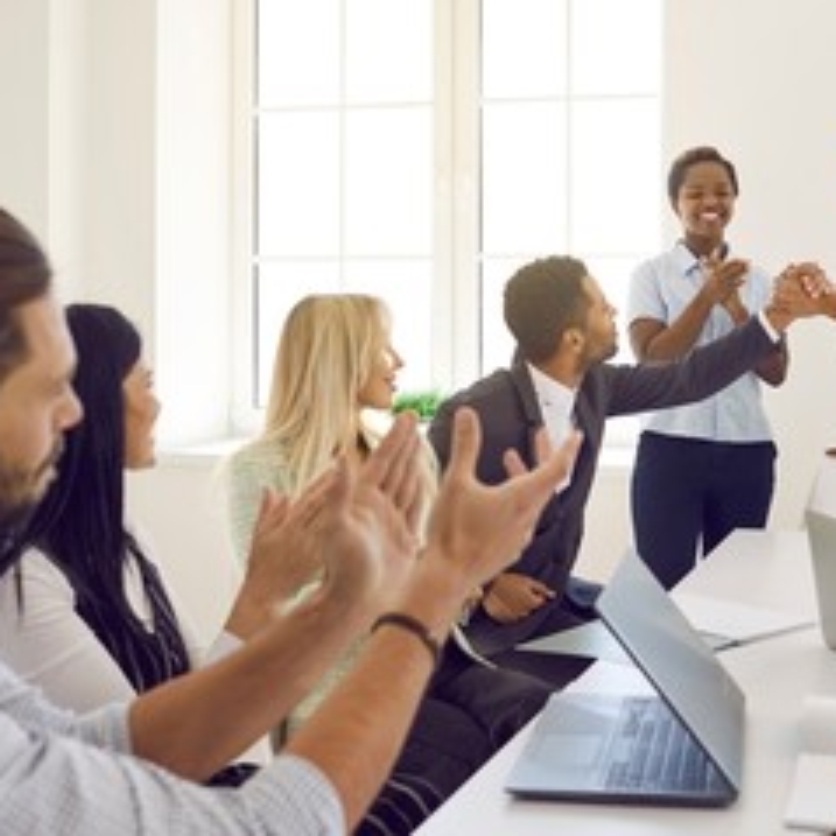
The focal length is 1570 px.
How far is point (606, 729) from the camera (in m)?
1.529
